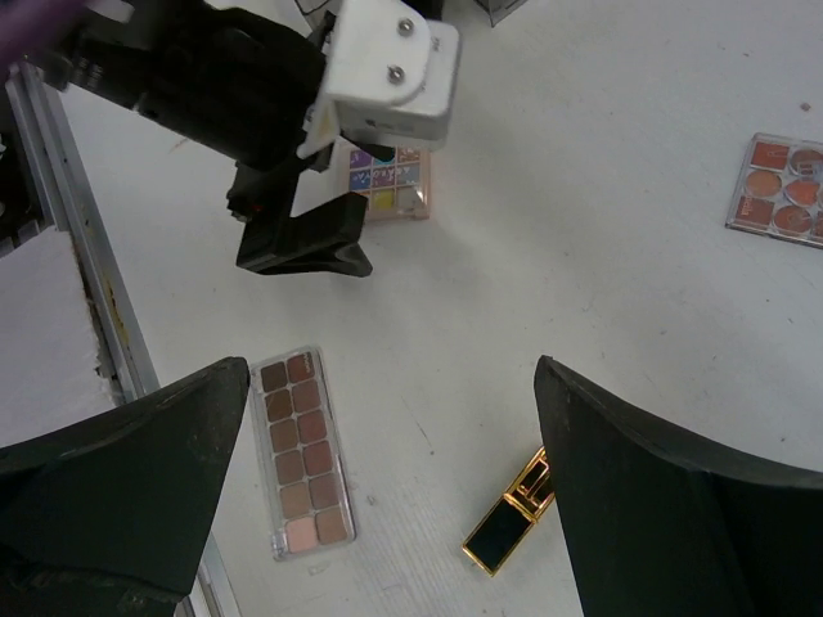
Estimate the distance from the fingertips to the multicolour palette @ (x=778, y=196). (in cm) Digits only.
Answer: 29.6
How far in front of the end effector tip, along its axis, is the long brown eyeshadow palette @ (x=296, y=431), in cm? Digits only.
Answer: 7.1
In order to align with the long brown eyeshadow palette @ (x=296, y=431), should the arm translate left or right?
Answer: left
